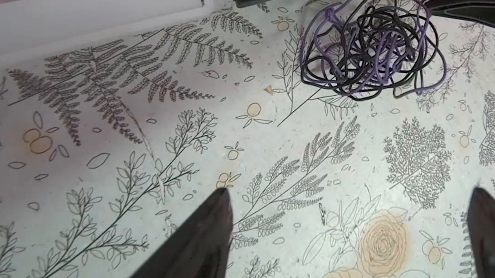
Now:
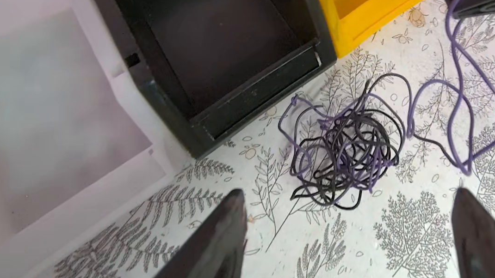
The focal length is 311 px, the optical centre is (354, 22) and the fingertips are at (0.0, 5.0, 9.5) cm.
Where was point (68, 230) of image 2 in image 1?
[69, 25]
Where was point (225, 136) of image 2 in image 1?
out of view
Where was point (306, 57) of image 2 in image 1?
out of view
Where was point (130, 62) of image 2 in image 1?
out of view
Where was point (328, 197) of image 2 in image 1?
[348, 89]
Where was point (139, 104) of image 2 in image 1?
out of view
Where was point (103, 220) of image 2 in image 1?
[114, 29]
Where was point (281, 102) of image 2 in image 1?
out of view
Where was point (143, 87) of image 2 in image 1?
out of view
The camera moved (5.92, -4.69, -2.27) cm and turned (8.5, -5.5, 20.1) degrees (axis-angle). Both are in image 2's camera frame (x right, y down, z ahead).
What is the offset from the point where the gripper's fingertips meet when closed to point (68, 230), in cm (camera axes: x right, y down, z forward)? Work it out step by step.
In image 1: (69, 25)
Lens distortion: small, but non-square pixels can throw off triangulation
Depth ≈ 17.2 cm
Right of the camera ≈ -15.9 cm
Down from the camera ≈ 10.8 cm
From the fingertips = (right, down, depth) - fingertips = (-15.9, 10.8, 17.2) - (0.0, 5.0, 9.5) = (-15.9, 5.8, 7.7) cm
Would the fingertips close on that exact spot? no
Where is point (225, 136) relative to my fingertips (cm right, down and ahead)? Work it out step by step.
In image 1: out of view, so can't triangulate
Depth ≈ 21.0 cm
Right of the camera ≈ -8.7 cm
Down from the camera ≈ 7.2 cm
From the fingertips = (right, down, depth) - fingertips = (-8.7, 7.2, 21.0) - (0.0, 5.0, 9.5) = (-8.7, 2.2, 11.5) cm
Would the fingertips close on that exact spot? no
